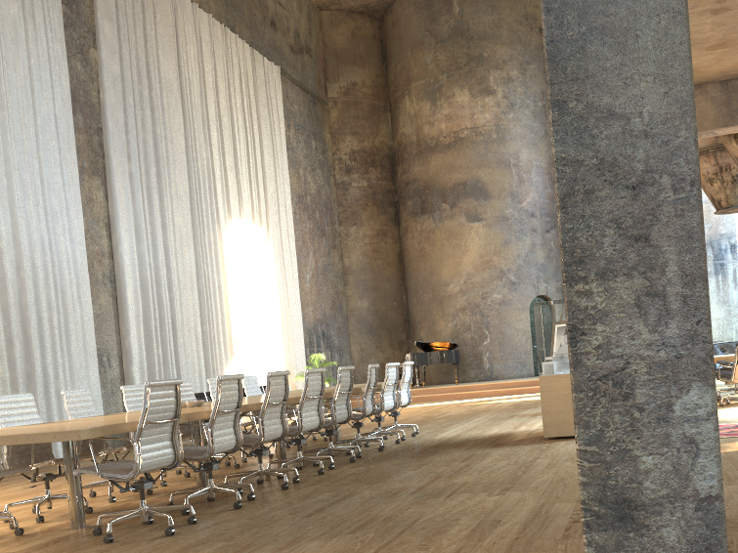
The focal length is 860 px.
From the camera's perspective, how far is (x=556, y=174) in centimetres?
288

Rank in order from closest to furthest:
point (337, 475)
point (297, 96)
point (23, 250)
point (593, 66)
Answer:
point (593, 66)
point (337, 475)
point (23, 250)
point (297, 96)

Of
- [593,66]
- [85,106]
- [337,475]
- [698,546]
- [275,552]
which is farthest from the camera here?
[85,106]

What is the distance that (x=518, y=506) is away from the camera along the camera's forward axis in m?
5.37

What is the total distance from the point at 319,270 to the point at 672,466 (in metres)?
21.3

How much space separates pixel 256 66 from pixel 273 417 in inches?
593

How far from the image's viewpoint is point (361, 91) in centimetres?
2672

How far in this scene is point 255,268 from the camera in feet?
64.1

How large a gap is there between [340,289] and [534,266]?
5.60 metres

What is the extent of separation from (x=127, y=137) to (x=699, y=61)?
384 inches

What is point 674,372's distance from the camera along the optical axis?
2.71 metres

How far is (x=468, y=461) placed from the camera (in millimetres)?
8059

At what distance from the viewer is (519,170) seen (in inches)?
970

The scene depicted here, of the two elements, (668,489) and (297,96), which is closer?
(668,489)

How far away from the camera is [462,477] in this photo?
699cm

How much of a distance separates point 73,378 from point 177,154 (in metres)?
5.56

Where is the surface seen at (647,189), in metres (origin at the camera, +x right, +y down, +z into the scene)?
(0.89, -0.27, 2.78)

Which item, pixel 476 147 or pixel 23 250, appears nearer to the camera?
pixel 23 250

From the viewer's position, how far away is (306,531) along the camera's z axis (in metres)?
5.15

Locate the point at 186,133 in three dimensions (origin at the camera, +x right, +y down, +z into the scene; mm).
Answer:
(-3554, -2741, 17383)

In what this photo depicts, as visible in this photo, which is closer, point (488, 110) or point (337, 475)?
point (337, 475)

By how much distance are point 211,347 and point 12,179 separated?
5.79 meters

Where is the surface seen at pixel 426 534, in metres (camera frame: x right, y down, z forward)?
(0.33, 1.46, 4.72)
